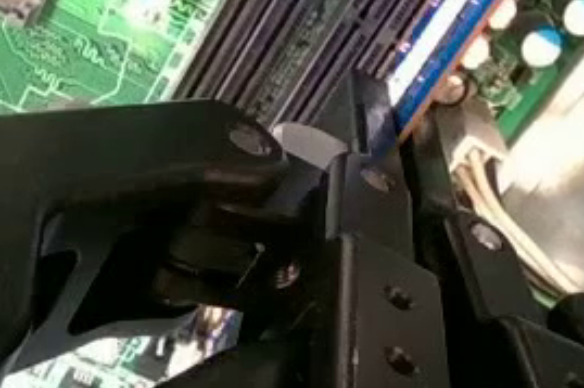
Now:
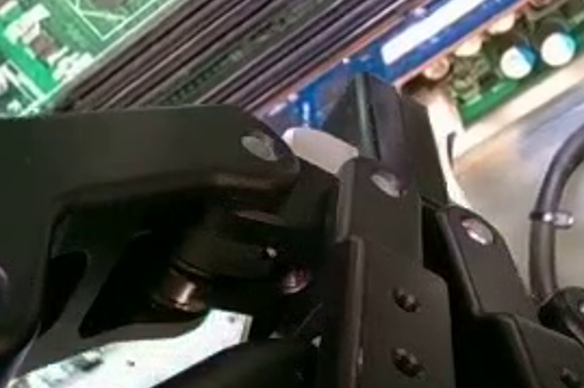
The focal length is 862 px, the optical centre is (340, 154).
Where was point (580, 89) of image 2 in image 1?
out of view
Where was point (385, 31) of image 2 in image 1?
[379, 70]
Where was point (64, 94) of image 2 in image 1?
hidden
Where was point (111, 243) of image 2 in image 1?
on the gripper
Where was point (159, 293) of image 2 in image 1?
on the gripper
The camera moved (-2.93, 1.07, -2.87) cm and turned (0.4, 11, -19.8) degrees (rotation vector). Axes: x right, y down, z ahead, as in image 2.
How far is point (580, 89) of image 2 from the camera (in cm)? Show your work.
In image 1: out of view, so can't triangulate
Estimated depth: about 22.6 cm
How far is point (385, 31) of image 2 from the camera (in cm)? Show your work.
In image 1: (379, 70)
Lens distortion: small
With the camera's turn undone = (379, 70) rotated by (-0.4, -11, 19.8) degrees = (241, 65)
Shift in x = 241 - 385 = -144 px
Pixels from centre = 241 - 340 = -99 px
Depth = (focal length * move right - pixels from centre * move ahead) / shift = (862 * (-2.93) - (-99) * (-2.87)) / (-144) = (-2525.66 - 284.13) / (-144) = -2809.79 / (-144) = 19.5 cm
